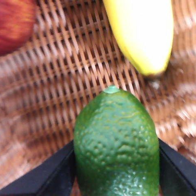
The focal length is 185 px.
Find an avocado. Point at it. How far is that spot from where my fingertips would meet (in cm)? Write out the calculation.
Where the fingertips would meet: at (118, 142), depth ≈ 12.3 cm
Avocado: at (117, 151), depth ≈ 8.2 cm
Forward = object depth − fingertip depth = 8.2 − 12.3 = -4.1 cm
Right of the fingertips ≈ -0.1 cm
Down from the fingertips ≈ -0.6 cm
Distance = √(forward² + right² + down²) = √((-4.1)² + (-0.1)² + (-0.6)²) = 4.1 cm
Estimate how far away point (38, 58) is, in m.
0.14
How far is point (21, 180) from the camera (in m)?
0.07
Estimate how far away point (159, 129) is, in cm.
15.9
